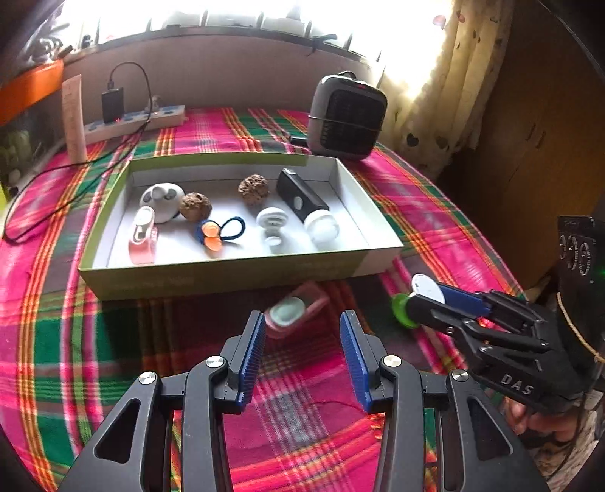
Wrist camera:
Is distance camera to the mint insert at [293, 312] smaller than 22 cm? Yes
Where along the depth axis is the black-and-white flashlight at [303, 204], counting from the camera? Answer in a sentence. From the lens, the black-and-white flashlight at [303, 204] is about 21.2 cm away.
Tell me the distance between the camera and the tub at [403, 310]. Answer in a sentence. The distance between the camera and the tub at [403, 310] comes out to 16.3 cm.
i need the depth for the shallow green-and-white box at [242, 273]
Answer in a sentence. The depth of the shallow green-and-white box at [242, 273] is 14.2 cm.
Tell me how far into the scene the power strip at [132, 121] sits, measured from the camera. Answer in a sentence. The distance between the lens and the power strip at [132, 121] is 28.3 cm.
The mint insert at [293, 312] from the black-and-white flashlight at [303, 204], distance? Answer in a sentence. The vector from the mint insert at [293, 312] to the black-and-white flashlight at [303, 204] has a length of 11.1 cm.
How far away does the surface at [301, 210] sit from the point where this was shot? Answer in a sentence. The depth of the surface at [301, 210] is 21.6 cm.
